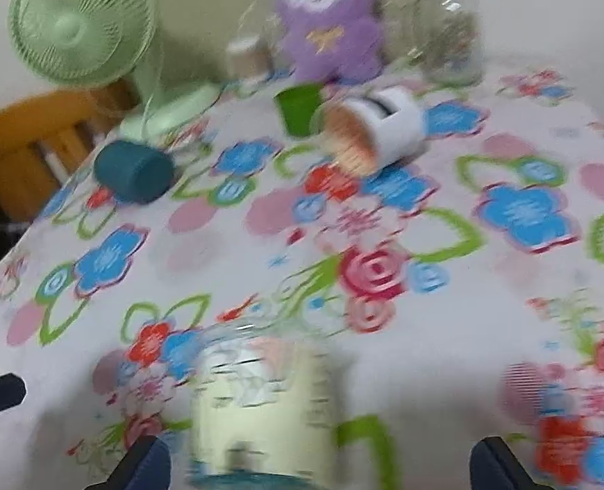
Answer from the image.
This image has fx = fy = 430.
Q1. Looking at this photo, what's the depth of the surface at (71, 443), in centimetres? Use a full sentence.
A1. From the look of it, the surface at (71, 443) is 23.9 centimetres from the camera.

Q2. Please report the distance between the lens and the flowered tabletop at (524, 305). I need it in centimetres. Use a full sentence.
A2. The range from the camera to the flowered tabletop at (524, 305) is 23.5 centimetres.

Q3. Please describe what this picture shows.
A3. The picture shows a table covered with a floral cloth, on which several containers, a pale green appliance and a purple plush toy have been placed.

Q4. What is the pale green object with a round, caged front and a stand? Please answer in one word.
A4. Fan

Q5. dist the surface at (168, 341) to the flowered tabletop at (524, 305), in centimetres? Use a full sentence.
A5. Taking depth into account, the surface at (168, 341) and the flowered tabletop at (524, 305) are 23.8 centimetres apart.

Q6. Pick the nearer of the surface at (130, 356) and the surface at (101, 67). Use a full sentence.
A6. Checking the surface at (130, 356) against the surface at (101, 67), the one with less depth is the surface at (130, 356).

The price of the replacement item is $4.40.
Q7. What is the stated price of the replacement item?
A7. The stated price of the replacement item is $4.40.

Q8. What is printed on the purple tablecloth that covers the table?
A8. The tablecloth is not purple but white, and it is printed with colourful flowers.

